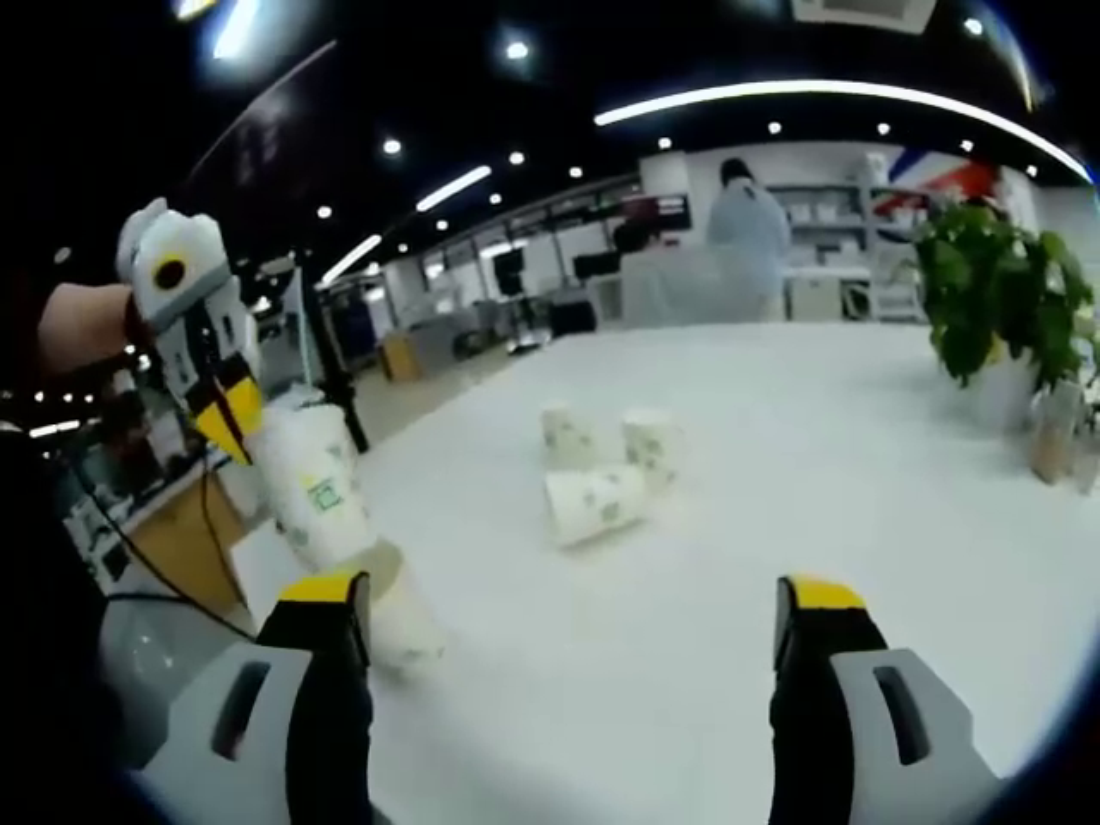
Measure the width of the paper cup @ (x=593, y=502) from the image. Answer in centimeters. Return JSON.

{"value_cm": 5.5}

